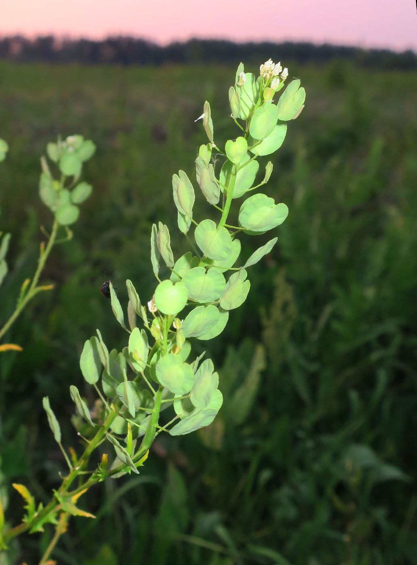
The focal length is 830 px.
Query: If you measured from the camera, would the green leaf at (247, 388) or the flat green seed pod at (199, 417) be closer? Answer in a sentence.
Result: Of the two, the green leaf at (247, 388) and the flat green seed pod at (199, 417), the one nearest the camera is the flat green seed pod.
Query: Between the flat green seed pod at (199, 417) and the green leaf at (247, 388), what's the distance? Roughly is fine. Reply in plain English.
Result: Straight-line distance, the flat green seed pod at (199, 417) to the green leaf at (247, 388): 22 cm.
